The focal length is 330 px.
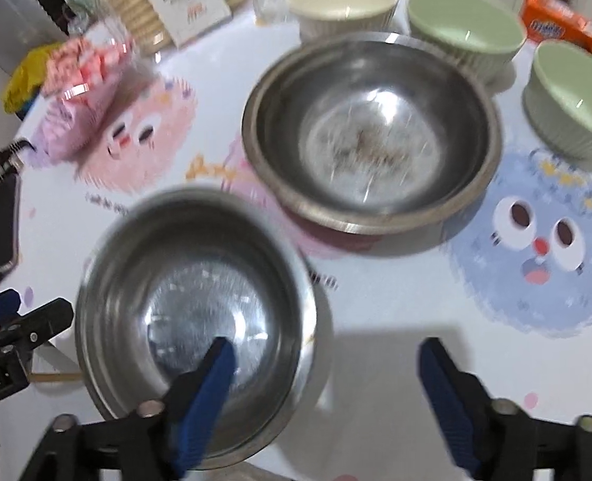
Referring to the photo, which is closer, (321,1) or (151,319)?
(151,319)

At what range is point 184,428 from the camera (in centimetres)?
6.9

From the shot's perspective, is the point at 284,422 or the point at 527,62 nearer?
the point at 284,422

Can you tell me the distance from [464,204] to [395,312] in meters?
0.09

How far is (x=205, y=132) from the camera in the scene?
0.968 ft

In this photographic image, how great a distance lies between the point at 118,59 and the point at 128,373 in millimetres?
316

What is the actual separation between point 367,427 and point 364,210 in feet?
0.52

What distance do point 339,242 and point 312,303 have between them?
0.07m

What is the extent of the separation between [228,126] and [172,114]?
3.10 inches

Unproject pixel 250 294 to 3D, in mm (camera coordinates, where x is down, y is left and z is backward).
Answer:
(39, 34, -235)

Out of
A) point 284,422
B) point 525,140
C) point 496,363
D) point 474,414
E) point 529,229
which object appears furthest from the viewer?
point 525,140

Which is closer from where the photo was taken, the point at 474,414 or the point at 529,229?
the point at 474,414

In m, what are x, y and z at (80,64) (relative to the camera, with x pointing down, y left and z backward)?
(-0.215, 0.265, -0.284)

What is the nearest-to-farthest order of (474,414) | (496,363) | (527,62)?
1. (474,414)
2. (496,363)
3. (527,62)

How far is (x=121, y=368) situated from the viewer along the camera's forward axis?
0.21 meters

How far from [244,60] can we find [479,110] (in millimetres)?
250

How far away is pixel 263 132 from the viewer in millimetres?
226

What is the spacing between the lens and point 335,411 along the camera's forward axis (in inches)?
7.83

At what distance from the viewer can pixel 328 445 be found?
192mm

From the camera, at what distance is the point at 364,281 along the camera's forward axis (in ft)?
0.73

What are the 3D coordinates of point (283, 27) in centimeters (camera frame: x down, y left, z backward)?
(-25.7, 2.1, -32.9)

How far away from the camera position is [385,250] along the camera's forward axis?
0.742ft

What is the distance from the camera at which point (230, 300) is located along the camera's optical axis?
23.7 centimetres
